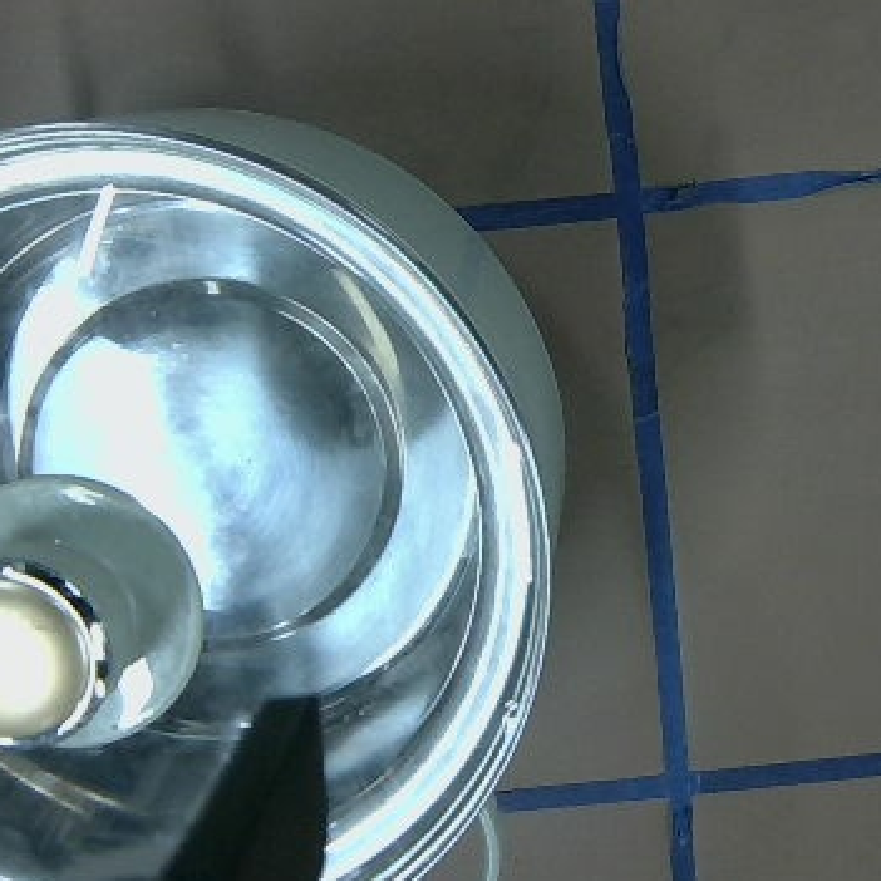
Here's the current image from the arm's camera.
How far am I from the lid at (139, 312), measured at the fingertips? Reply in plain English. Straight-line range from the fingertips to the lid at (139, 312): 30.2 cm.
